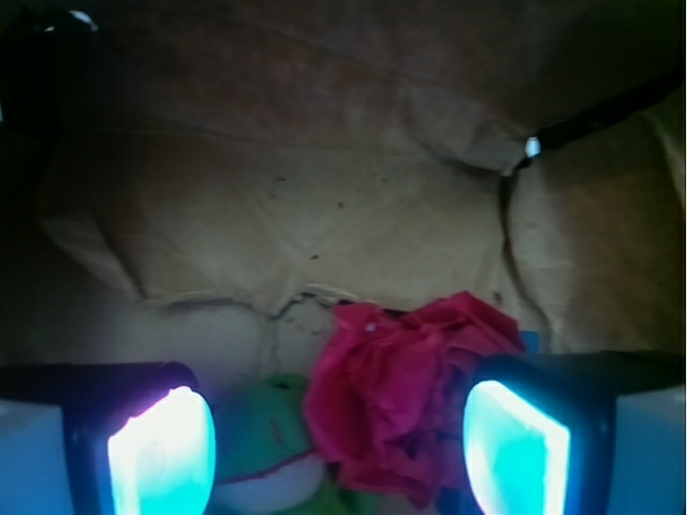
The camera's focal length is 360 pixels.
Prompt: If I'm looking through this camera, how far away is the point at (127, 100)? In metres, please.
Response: 0.104 m.

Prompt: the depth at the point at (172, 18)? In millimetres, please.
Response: 90 mm.

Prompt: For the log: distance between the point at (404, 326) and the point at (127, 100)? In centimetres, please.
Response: 10.6 cm.

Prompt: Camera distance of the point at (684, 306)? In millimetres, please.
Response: 86 mm.

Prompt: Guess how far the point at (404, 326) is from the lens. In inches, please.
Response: 3.7 in.

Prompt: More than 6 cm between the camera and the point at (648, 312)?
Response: Yes.

